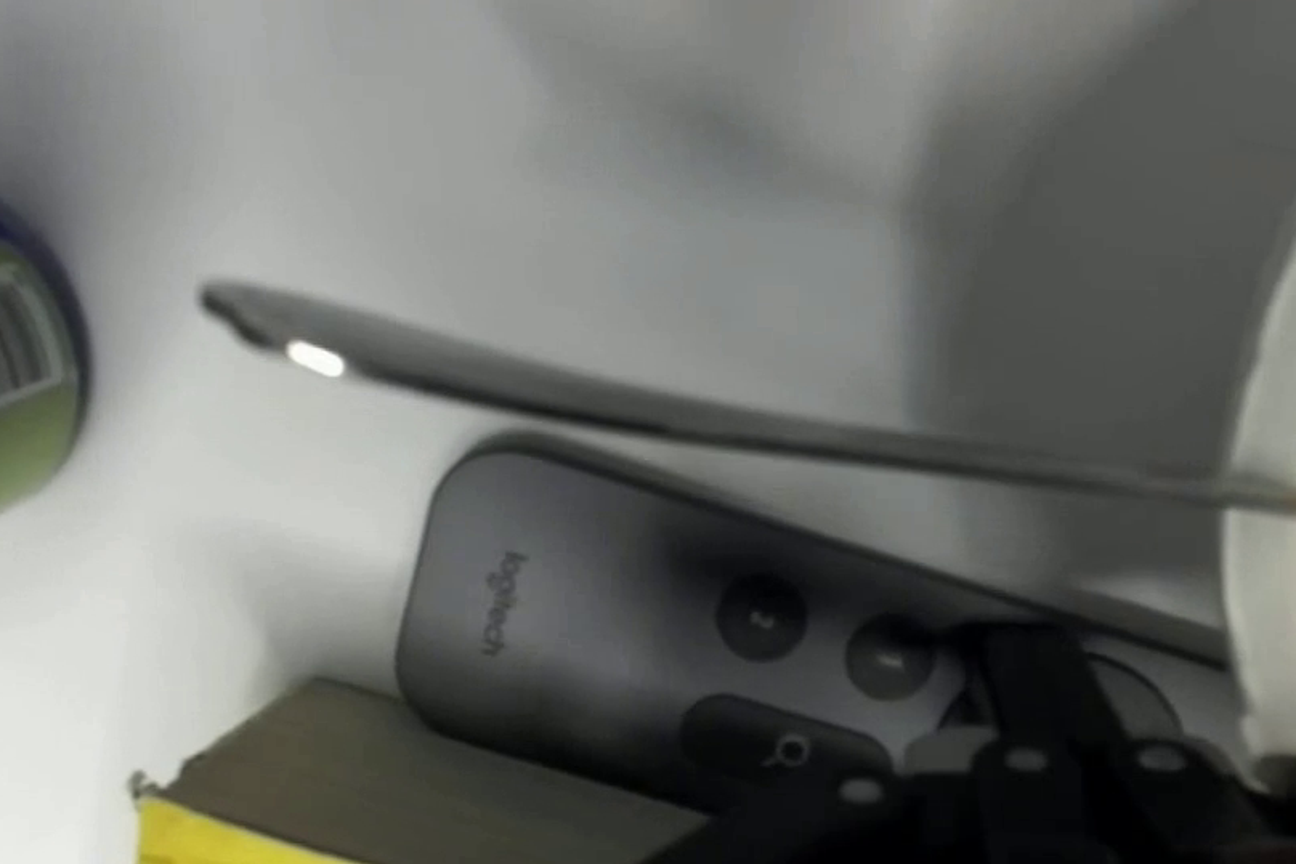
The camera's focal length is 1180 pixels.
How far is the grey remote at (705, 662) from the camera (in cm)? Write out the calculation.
Physical size ≈ 4.7 cm
Edges: (661, 796), (755, 516)
Apparent size = √((755 - 661)² + (796 - 516)²) = 295 px
Distance = focal length · physical size / apparent size = 1180 · 4.7 / 295 = 18.8 cm
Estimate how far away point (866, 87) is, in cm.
15.6
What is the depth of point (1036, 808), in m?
0.117
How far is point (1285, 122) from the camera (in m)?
0.157
